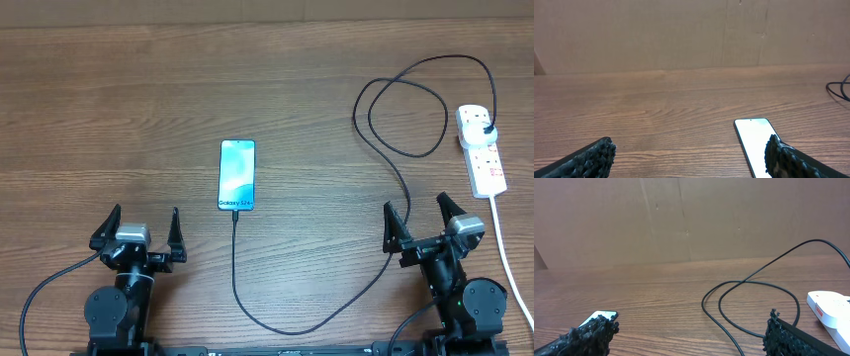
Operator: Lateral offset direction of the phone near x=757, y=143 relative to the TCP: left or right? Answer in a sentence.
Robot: I'm going with right.
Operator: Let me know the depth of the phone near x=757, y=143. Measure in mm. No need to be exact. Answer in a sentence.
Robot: The camera is 298 mm from the phone near x=757, y=143.
